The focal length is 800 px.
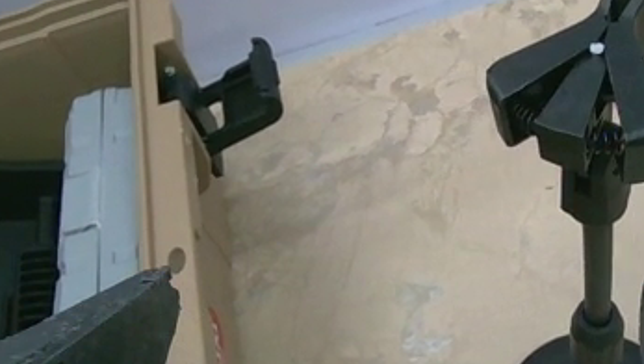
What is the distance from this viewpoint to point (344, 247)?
0.570m

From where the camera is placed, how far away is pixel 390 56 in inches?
26.21

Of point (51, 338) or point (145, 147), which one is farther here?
point (145, 147)

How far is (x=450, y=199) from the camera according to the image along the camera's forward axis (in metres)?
0.569

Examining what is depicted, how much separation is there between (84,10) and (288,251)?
208 mm

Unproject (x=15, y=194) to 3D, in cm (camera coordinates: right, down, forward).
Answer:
(-20.1, 0.8, 57.3)

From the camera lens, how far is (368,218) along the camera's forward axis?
579mm

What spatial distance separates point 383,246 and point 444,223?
1.80 inches

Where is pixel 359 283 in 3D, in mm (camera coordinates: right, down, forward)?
(27, 69, 551)

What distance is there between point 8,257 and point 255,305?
6.47 inches

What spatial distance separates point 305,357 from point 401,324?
0.217ft

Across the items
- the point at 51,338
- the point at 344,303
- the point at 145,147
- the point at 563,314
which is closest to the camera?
the point at 51,338

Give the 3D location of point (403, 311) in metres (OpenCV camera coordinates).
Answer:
(0.055, 0.085, 0.529)

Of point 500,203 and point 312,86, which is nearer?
point 500,203

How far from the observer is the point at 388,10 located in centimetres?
69.7

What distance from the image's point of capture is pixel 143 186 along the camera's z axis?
410 mm

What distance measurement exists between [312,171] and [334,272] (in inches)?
3.57

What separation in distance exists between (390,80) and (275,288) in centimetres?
19.8

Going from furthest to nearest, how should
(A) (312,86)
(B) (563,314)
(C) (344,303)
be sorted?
(A) (312,86), (C) (344,303), (B) (563,314)

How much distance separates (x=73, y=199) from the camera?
45.4 cm

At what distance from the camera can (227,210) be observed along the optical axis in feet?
2.025

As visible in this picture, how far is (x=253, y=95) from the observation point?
474 mm
